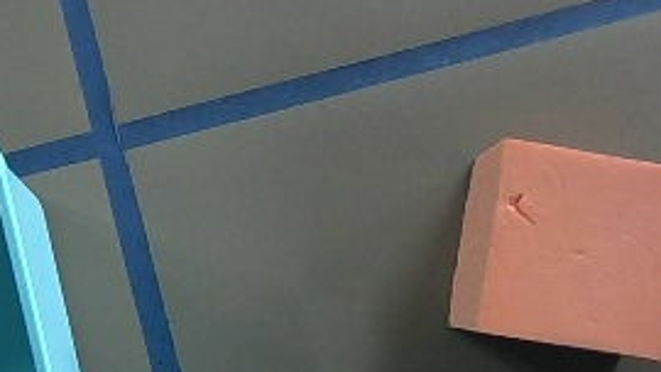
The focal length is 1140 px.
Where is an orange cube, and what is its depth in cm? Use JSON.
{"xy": [581, 238], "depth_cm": 34.7}
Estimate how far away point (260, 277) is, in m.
0.406
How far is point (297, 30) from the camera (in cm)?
41.2
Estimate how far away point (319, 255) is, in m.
0.407
